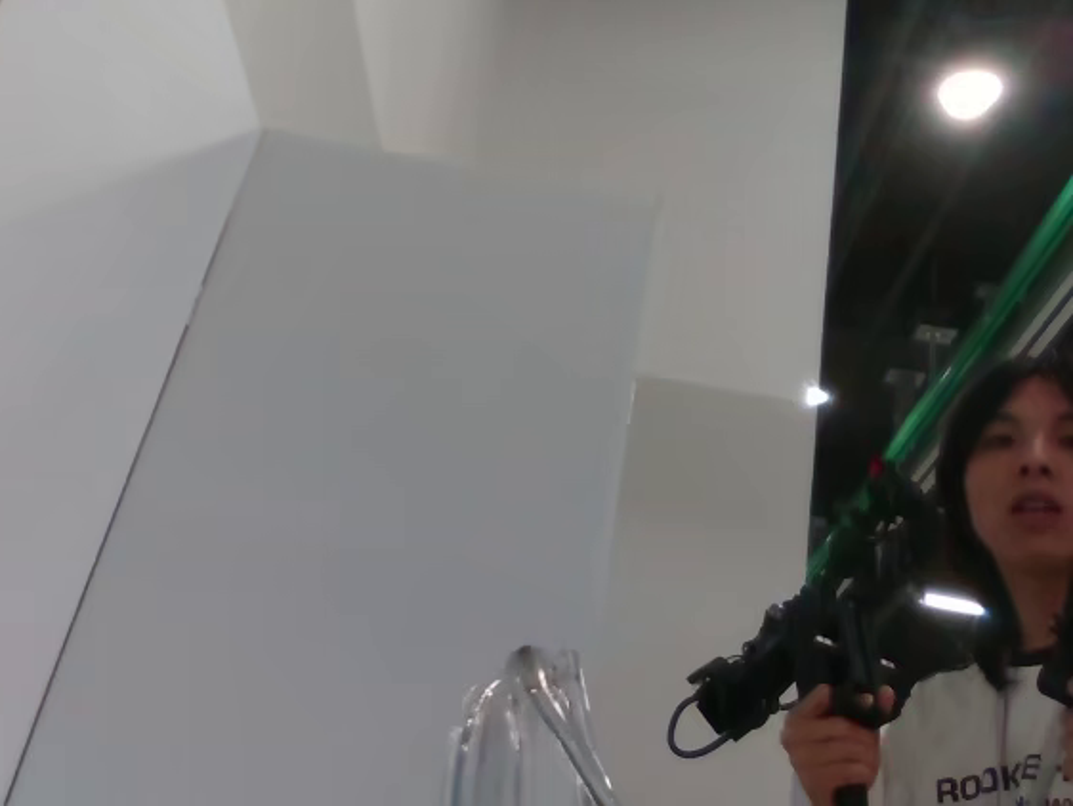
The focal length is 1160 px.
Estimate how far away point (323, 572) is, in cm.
91.5
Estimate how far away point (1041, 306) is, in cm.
325.0
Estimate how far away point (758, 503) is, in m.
2.033
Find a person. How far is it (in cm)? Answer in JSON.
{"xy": [1014, 522], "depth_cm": 109.7}
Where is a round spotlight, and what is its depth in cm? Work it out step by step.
Location: (972, 88)
Edge pixels: (970, 65), (970, 123)
Size in the image = 123 − 65 = 58 px
True size ≈ 17.5 cm
Distance from the camera = focal length × true size ÷ size in the image = 1160 × 17.5 ÷ 58 = 350.0 cm
